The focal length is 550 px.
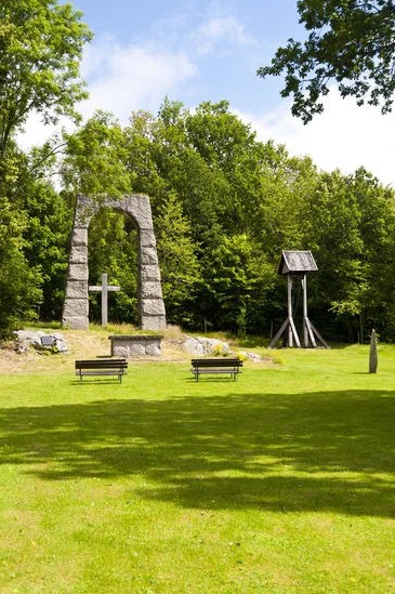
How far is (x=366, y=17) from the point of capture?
1074 cm

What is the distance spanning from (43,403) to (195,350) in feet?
41.2

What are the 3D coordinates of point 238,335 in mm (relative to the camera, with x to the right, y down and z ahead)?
(2736, 2587, 36279)

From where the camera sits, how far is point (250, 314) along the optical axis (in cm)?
3802

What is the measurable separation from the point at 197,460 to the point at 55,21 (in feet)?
69.6

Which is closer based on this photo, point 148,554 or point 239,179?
point 148,554

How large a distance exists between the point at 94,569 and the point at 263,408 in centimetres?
763

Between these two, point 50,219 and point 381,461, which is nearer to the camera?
point 381,461

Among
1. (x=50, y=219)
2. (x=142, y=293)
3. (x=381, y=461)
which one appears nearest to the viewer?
(x=381, y=461)

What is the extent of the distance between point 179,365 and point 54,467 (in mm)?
13194

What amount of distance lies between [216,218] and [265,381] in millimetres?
26952

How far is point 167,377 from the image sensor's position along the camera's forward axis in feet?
55.4

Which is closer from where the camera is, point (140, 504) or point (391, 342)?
point (140, 504)

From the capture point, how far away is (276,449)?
7823mm

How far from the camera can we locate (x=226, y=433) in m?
8.98

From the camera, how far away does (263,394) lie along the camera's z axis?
45.2 feet

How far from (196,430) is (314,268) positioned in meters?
23.2

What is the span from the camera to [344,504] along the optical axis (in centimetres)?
550

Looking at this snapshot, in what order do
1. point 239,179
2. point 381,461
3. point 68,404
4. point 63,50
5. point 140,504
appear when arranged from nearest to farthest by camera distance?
point 140,504 < point 381,461 < point 68,404 < point 63,50 < point 239,179

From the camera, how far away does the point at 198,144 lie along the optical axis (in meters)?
48.0

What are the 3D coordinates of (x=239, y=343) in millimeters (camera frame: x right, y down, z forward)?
(2585, 2846, 33405)

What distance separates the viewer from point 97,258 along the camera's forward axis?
3714cm

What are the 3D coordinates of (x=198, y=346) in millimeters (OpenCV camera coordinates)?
(49, 2243, 24616)
